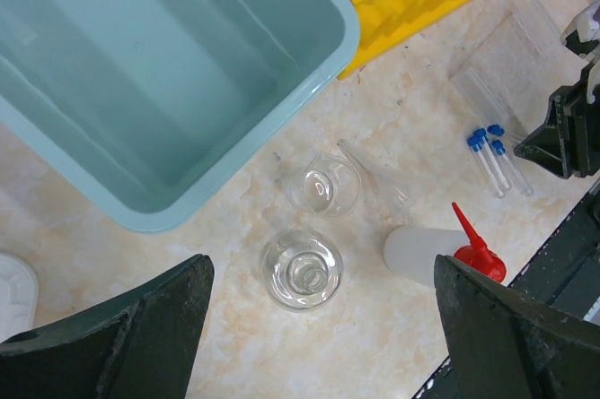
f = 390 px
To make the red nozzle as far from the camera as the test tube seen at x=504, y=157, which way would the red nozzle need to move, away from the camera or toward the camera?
away from the camera
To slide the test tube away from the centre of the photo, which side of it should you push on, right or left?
left
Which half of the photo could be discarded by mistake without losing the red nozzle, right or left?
left
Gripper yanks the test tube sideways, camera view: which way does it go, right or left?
left
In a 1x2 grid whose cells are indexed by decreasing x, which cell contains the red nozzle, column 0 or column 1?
column 0
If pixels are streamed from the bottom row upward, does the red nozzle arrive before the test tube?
yes
